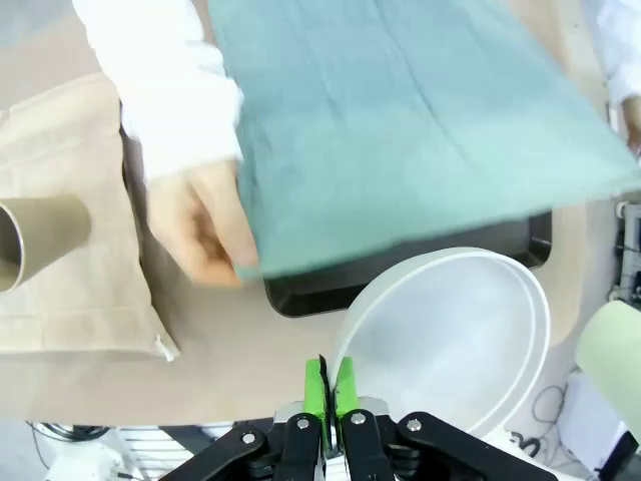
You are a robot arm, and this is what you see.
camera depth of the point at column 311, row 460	3.4 inches.
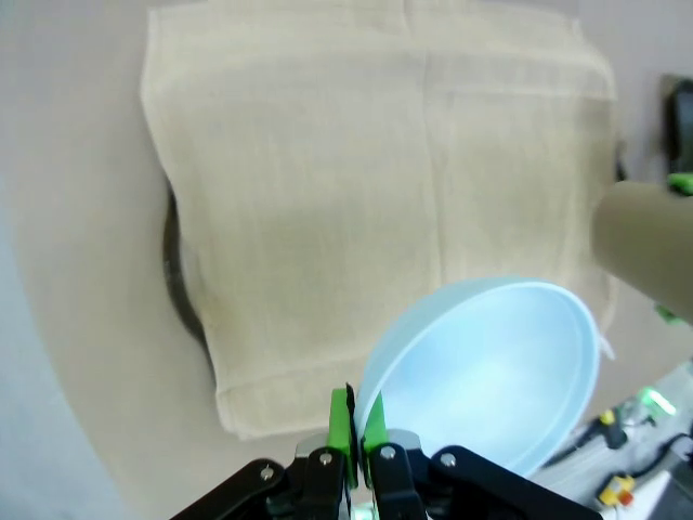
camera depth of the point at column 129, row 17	9.0 inches.
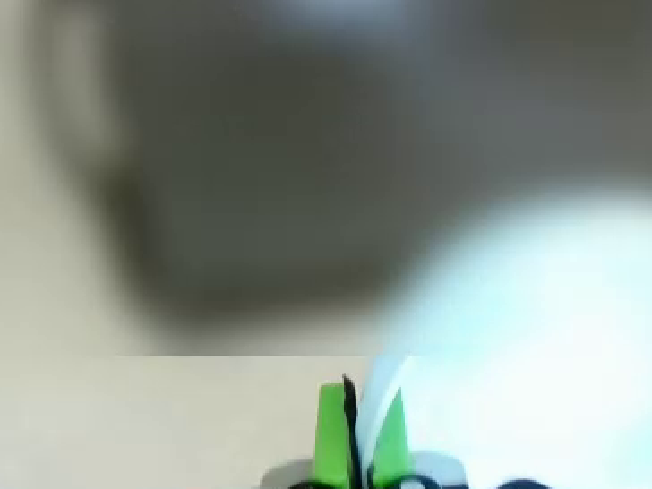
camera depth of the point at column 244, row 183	13.1 inches.
